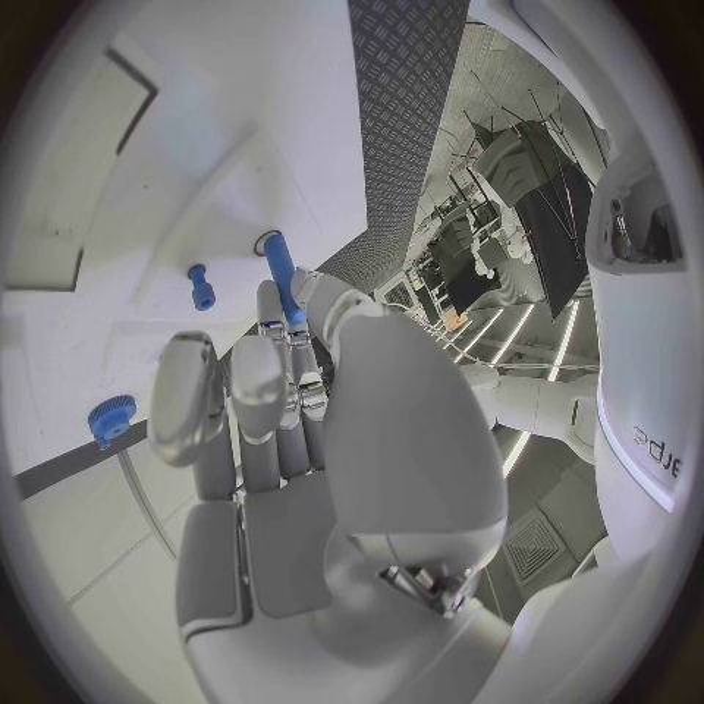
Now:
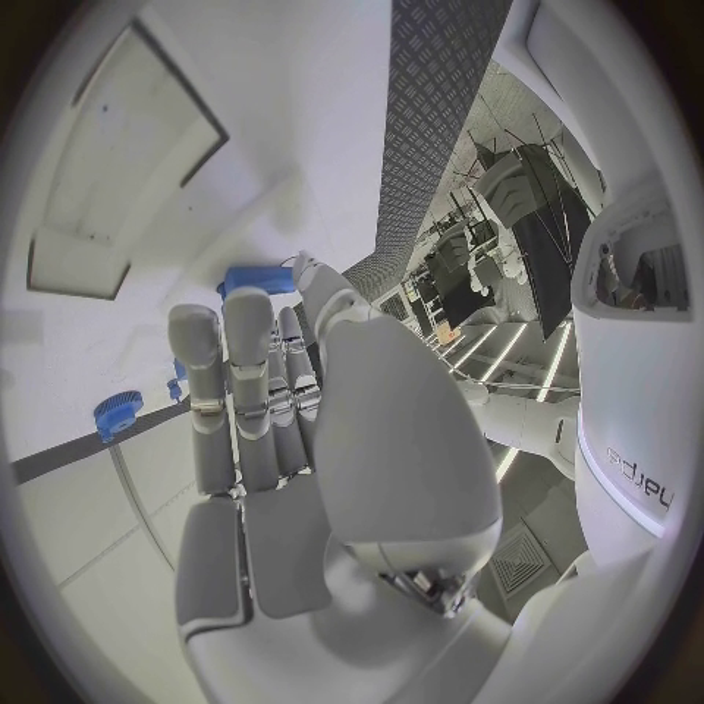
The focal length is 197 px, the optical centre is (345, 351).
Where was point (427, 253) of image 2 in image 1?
[430, 239]
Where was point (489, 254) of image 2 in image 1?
[492, 236]
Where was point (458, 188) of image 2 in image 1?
[457, 170]
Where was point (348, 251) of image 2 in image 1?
[338, 227]
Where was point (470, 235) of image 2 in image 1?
[472, 217]
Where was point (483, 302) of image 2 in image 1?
[489, 286]
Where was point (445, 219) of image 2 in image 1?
[446, 203]
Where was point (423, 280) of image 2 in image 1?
[427, 267]
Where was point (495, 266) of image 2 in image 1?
[499, 247]
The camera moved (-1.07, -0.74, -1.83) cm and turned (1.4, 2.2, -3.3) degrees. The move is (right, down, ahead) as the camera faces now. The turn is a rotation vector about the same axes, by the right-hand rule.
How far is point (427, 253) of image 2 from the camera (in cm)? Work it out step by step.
Same point in image 1: (430, 239)
Lens distortion: too large to triangulate
Depth ≈ 237.2 cm
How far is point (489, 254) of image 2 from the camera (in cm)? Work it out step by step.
Same point in image 1: (492, 236)
Lens distortion: too large to triangulate
Depth ≈ 172.0 cm
